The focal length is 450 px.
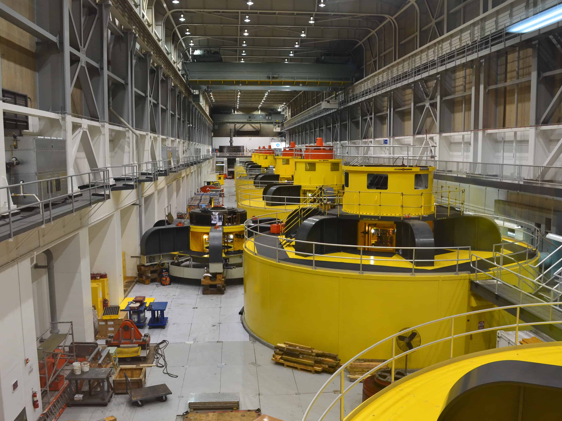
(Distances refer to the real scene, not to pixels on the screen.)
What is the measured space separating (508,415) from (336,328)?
8732 millimetres

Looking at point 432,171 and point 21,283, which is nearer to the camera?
point 21,283

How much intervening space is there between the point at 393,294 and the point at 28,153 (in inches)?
352

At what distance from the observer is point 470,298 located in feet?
38.3

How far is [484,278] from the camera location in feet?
38.1

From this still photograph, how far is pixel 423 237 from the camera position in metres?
12.8

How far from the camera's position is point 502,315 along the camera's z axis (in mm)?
11696

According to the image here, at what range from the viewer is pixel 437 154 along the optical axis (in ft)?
85.0

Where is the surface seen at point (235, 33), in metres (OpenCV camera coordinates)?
(-3.93, -15.36, 39.24)

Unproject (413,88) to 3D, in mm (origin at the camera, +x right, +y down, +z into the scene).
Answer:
(8544, -7875, 29096)

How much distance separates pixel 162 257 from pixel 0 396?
13.1 m

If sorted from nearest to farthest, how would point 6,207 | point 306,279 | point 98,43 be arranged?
1. point 6,207
2. point 306,279
3. point 98,43

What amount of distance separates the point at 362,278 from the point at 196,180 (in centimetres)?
4451

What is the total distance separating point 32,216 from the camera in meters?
8.57

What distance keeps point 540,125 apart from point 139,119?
17263 millimetres

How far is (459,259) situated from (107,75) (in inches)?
473

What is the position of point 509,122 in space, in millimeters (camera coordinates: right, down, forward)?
(10496, -4043, 20704)

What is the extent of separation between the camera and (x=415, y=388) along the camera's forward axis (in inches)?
200

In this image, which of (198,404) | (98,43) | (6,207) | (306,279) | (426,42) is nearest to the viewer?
(6,207)

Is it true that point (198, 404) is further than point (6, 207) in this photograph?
Yes

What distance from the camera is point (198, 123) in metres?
56.5

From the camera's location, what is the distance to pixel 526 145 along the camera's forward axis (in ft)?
62.3
